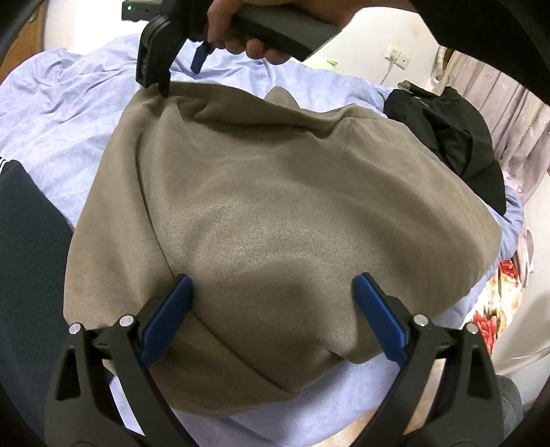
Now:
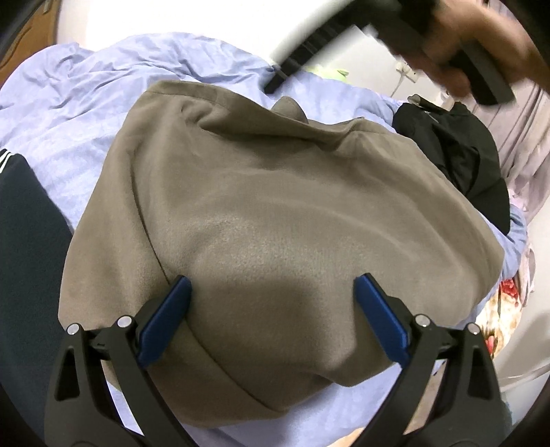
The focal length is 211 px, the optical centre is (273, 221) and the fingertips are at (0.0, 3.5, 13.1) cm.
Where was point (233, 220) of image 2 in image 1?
[233, 204]
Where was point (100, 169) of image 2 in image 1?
[97, 166]
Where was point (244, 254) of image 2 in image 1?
[245, 236]
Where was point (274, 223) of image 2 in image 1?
[273, 206]
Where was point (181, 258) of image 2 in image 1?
[182, 245]
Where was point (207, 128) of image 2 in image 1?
[202, 120]
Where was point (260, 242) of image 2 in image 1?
[260, 224]
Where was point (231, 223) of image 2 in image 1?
[232, 208]
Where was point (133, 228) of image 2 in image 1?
[137, 221]
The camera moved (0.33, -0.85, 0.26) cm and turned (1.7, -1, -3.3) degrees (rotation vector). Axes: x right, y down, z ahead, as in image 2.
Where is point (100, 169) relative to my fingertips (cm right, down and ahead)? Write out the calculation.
Same point in image 1: (97, 166)
Lens distortion: too large to triangulate
Depth by eye ≈ 17.1 cm
Right of the camera ≈ -19.4 cm
Down from the camera ≈ -5.9 cm
Offset = (right, down, depth) − fingertips = (-19.4, -5.9, 17.1) − (0.0, 3.5, 13.1) = (-19.4, -9.4, 4.0) cm
Between the fingers? no
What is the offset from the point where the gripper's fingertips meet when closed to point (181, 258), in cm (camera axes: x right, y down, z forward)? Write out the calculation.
Same point in image 1: (182, 245)
Lens distortion: too large to triangulate
Depth by eye ≈ 11.8 cm
Right of the camera ≈ -5.6 cm
Down from the camera ≈ 2.3 cm
Offset = (right, down, depth) − fingertips = (-5.6, 2.3, 11.8) − (0.0, 3.5, 13.1) = (-5.6, -1.2, -1.3) cm
Between the fingers? no
